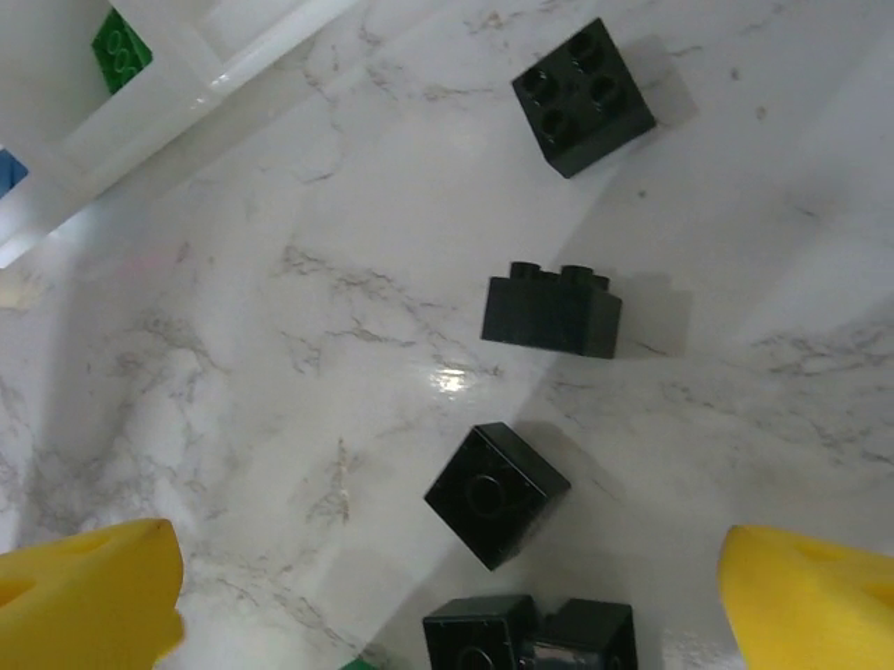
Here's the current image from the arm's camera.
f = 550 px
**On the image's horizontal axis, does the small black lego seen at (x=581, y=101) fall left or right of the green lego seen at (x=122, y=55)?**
right

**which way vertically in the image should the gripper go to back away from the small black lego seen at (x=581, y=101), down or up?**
down

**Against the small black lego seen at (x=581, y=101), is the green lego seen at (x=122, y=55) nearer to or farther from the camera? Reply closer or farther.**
farther

